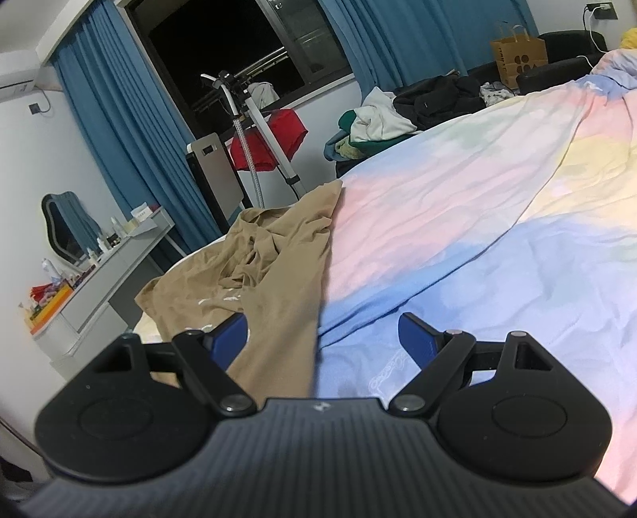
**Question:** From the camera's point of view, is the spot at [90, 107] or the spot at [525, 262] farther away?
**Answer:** spot at [90, 107]

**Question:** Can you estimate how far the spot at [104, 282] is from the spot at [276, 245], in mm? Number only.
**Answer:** 1242

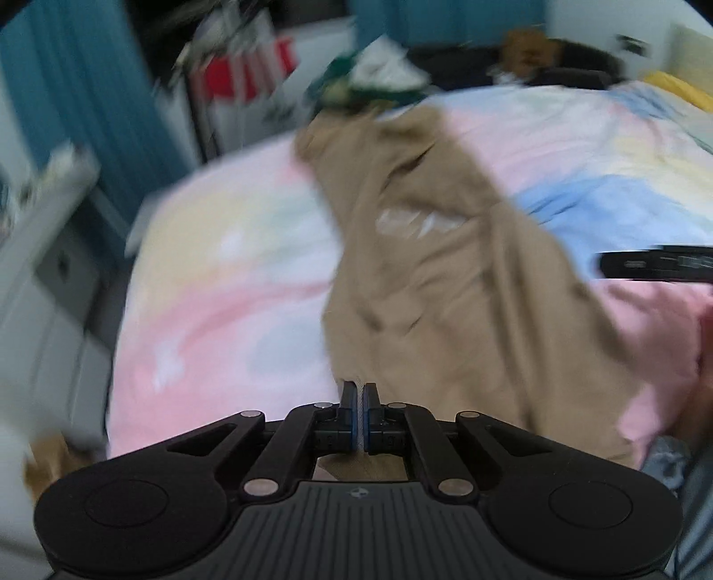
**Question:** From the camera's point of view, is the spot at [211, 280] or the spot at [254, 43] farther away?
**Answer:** spot at [254, 43]

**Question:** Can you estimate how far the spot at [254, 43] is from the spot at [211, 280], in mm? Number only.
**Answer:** 1011

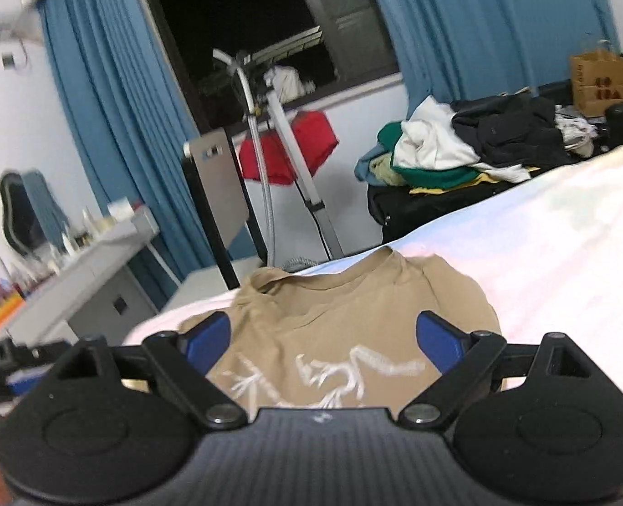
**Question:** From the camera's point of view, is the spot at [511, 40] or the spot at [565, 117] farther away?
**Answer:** spot at [511, 40]

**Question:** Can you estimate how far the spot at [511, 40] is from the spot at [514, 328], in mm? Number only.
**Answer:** 1568

